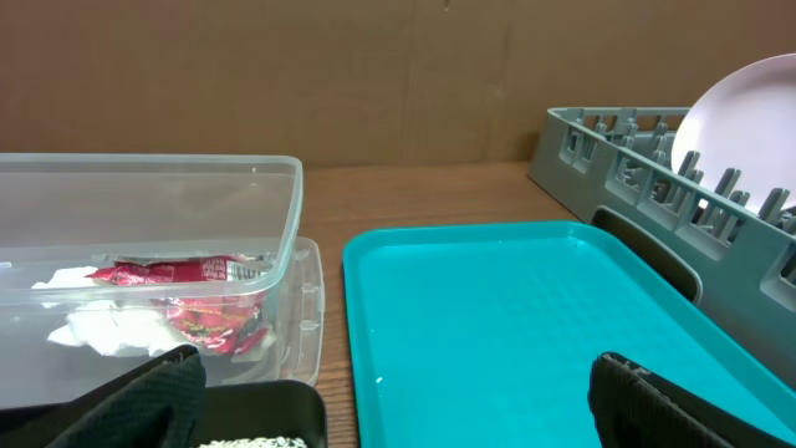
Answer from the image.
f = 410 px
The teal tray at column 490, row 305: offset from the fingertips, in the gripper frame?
81 mm right, then 150 mm down, then 222 mm forward
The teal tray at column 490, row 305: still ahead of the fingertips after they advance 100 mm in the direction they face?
yes
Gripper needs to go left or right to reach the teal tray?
right
